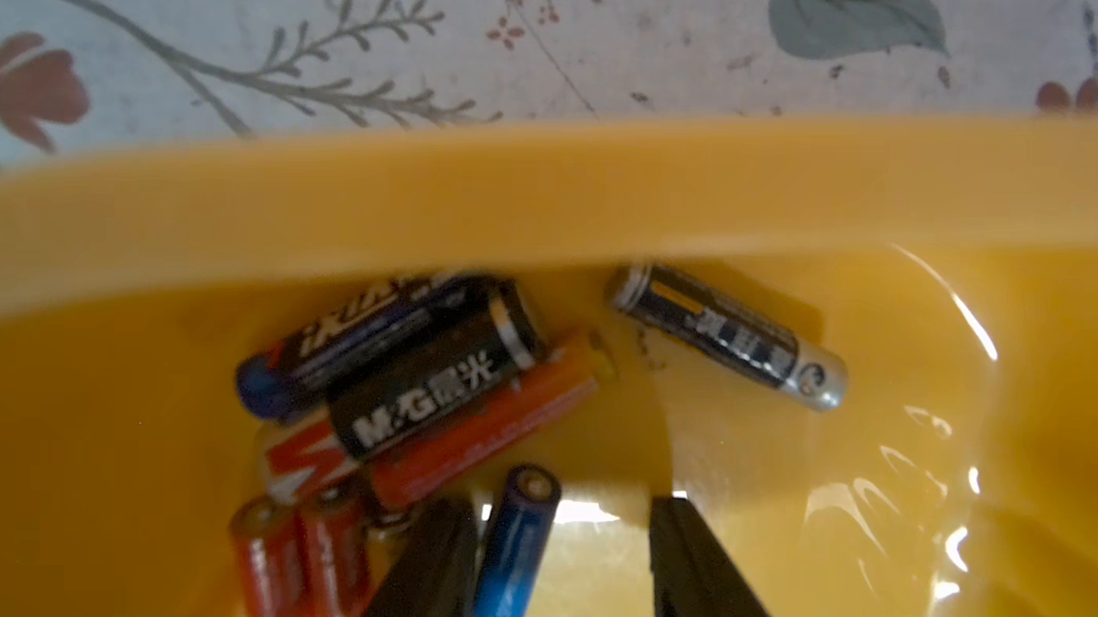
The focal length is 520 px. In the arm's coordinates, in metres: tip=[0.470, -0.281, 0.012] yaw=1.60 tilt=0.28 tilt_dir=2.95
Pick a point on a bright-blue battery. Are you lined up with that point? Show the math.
Bright-blue battery: pixel (512, 585)
Going straight down, the gripper lands at: (579, 525)
Offset right in the picture ≈ -0.012 m
Offset up in the picture ≈ -0.004 m
Picture right, in the arm's axes = (cos(yaw), sin(yaw)) = (cos(1.60), sin(1.60)) = (-0.029, 1.000)
Picture up, in the arm's axes = (-sin(yaw), cos(yaw)) = (-1.000, -0.029)
Move = offset right × picture right + offset up × picture up = -0.012 × (-0.029, 1.000) + (-0.004) × (-1.000, -0.029) = (0.004, -0.012) m
Goal = tip + move = (0.470, -0.281) + (0.004, -0.012) = (0.474, -0.293) m
Length of the move = √(0.004² + (-0.012)²) = 0.013 m
Lined up (within 0.02 m)? 0.013 < 0.02, so yes
